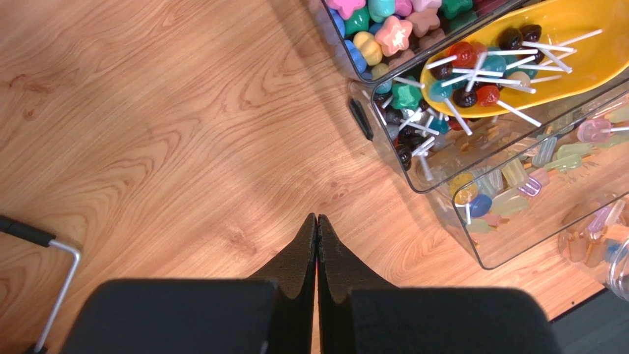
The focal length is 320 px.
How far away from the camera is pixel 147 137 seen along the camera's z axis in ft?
0.761

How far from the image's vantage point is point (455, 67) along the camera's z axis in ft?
0.673

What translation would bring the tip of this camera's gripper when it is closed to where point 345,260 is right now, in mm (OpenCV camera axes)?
(8, 4, -57)

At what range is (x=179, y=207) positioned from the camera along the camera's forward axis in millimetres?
252

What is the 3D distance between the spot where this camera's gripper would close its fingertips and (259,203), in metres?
0.121

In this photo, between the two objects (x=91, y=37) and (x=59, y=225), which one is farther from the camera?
(x=59, y=225)

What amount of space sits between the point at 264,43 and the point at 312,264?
0.182 m

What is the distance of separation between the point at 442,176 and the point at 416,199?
0.171 feet

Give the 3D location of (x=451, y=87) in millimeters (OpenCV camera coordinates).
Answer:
(89, -62, 213)

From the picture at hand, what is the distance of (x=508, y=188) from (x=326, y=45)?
19.5cm

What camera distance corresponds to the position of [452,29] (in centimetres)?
20.8

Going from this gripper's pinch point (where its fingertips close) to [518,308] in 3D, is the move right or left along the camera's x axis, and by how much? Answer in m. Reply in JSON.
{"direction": "right", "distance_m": 0.021}

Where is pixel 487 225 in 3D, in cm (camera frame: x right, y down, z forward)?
(14.8, 4.0, 27.8)

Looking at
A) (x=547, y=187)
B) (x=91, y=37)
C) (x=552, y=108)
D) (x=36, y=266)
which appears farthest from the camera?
(x=547, y=187)

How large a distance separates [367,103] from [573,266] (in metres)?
0.295

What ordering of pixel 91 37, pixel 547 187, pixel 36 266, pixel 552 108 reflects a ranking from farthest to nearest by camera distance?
pixel 547 187, pixel 36 266, pixel 552 108, pixel 91 37

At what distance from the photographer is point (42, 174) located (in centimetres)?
23.1

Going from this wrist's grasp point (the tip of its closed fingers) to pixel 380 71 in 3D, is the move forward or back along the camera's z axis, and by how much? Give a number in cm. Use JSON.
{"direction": "forward", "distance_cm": 6.2}

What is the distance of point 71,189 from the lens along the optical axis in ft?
0.777

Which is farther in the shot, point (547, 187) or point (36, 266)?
point (547, 187)

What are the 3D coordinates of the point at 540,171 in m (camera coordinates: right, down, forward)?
(0.199, -0.008, 0.284)

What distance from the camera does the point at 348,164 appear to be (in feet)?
0.851

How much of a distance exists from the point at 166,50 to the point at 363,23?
0.440 feet

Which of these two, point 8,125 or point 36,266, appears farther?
point 36,266

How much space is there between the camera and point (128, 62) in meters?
0.214

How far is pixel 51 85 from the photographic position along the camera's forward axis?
0.698ft

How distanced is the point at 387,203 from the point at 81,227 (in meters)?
0.248
